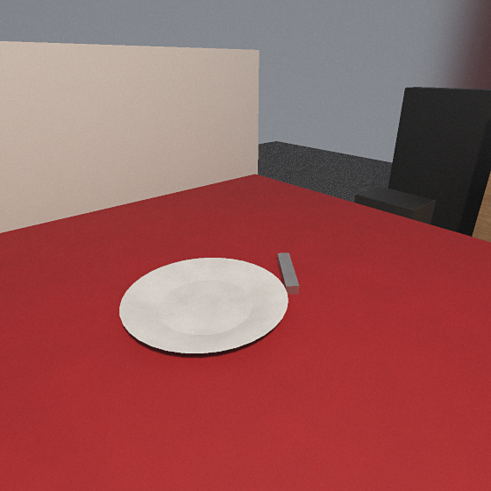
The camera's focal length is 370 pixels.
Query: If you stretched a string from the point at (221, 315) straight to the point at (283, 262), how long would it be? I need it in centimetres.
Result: 17
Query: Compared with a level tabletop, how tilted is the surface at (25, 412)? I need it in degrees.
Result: 0
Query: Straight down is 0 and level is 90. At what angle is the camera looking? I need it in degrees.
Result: 64
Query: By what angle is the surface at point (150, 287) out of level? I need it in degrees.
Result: 17
